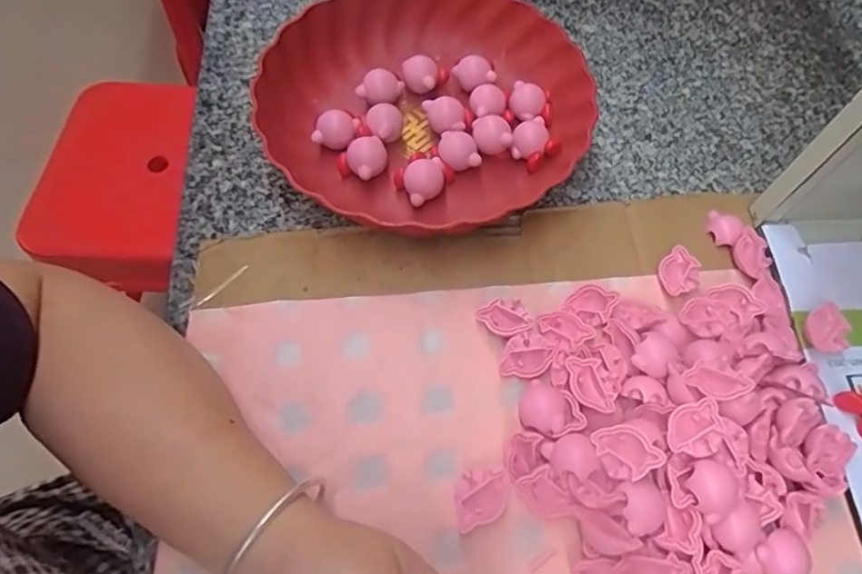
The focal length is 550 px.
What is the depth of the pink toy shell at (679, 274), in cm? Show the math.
Endpoints: (663, 257), (695, 288)
Physical span ~ 3.1 cm
Span in the image = sqrt((695 - 663)**2 + (288 - 257)**2) = 45 px
Distance from the camera = focal length * physical span / span in the image = 550 * 3.1 / 45 = 37.9 cm
